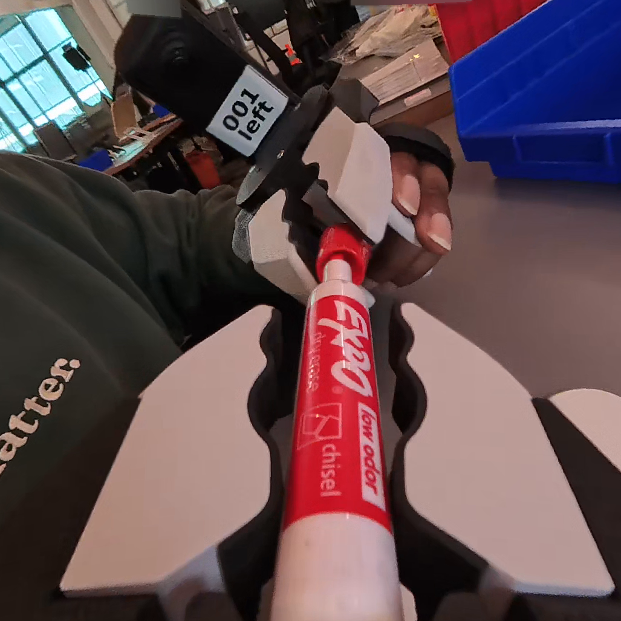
Q1. What's the camera depth reading for the surface at (x=214, y=15)?
A: 588 cm
B: 331 cm
A1. B

Q2. Depth ordering question: the surface at (x=520, y=29) in front of the surface at (x=172, y=435) relative to the camera?
A: No
B: Yes
A2. A

Q3. Okay, the surface at (x=262, y=58) versus the surface at (x=258, y=69): which one's closer to the camera?
A: the surface at (x=262, y=58)
B: the surface at (x=258, y=69)
A3. B

Q4. Give me the direct distance from the surface at (x=172, y=435) to the surface at (x=520, y=29).
A: 48 cm
B: 15 cm
C: 8 cm
D: 27 cm
A4. A

Q5. What's the distance from my viewpoint to the surface at (x=607, y=603)?
A: 6 cm
B: 26 cm
C: 16 cm
D: 9 cm
A5. A

Q6. Please tell me the depth of the surface at (x=201, y=355) as seen from the camera.
A: 11 cm
B: 20 cm
A6. A

Q7. How far apart are the surface at (x=201, y=355) and the surface at (x=258, y=69) in real space, point to point?
A: 20 cm
B: 81 cm
C: 163 cm
D: 41 cm
A7. A

